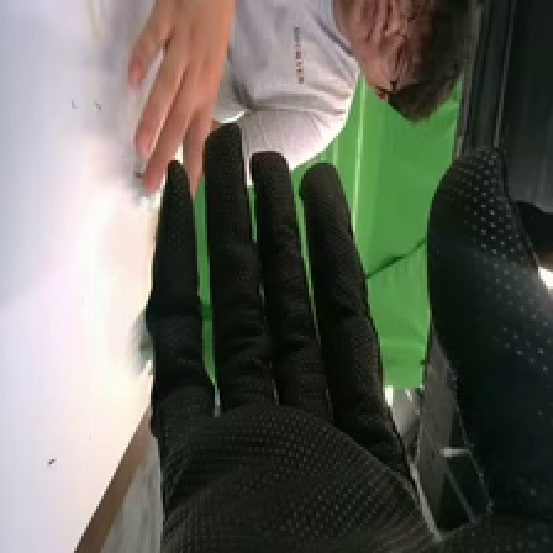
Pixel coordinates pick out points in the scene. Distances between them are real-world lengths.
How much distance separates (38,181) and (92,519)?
178mm

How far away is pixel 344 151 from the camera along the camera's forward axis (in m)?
1.48

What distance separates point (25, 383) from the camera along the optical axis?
0.19m

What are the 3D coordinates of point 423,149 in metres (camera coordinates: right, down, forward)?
(0.720, -0.352, 1.385)

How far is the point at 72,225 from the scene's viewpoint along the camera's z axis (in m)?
0.23

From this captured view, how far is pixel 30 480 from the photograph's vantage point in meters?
0.20

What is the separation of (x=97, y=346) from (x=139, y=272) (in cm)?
8.3

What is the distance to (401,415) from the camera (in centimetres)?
312.9

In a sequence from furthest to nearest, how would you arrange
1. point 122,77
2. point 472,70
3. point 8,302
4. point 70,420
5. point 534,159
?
1. point 472,70
2. point 534,159
3. point 122,77
4. point 70,420
5. point 8,302

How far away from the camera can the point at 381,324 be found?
1.60 meters

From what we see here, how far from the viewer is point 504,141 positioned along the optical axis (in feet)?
6.85

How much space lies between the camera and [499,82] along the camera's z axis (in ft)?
7.05

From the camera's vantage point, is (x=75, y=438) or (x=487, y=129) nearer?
(x=75, y=438)

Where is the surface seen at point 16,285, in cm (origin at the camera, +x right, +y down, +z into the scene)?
(-17.0, 0.4, 17.9)

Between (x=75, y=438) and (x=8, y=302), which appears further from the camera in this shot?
(x=75, y=438)

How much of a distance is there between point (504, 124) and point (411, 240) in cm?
128.2

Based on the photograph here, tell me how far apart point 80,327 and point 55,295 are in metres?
0.03

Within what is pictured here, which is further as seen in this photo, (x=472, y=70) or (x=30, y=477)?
(x=472, y=70)

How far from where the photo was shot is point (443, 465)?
8.211ft

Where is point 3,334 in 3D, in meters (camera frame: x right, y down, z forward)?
(-0.172, 0.021, 0.173)

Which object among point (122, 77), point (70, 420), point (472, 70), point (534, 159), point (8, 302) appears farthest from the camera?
point (472, 70)

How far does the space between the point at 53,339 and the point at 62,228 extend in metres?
0.05

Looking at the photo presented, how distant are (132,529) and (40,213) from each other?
5.460ft
